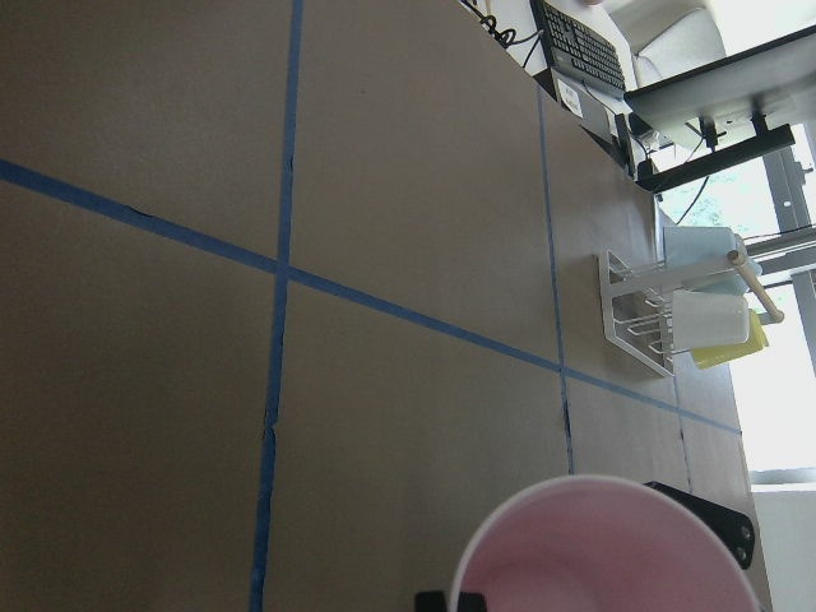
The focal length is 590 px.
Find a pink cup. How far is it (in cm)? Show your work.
Pixel: (599, 570)
Opposite edges: (469, 543), (722, 543)
Span in the image = 722 - 469 = 253 px
True span ≈ 9.5 cm
Distance = focal length · true span / span in the image = 590 · 9.5 / 253 = 22.2 cm
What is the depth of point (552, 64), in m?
1.138
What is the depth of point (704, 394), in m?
1.096
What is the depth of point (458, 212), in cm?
57.8
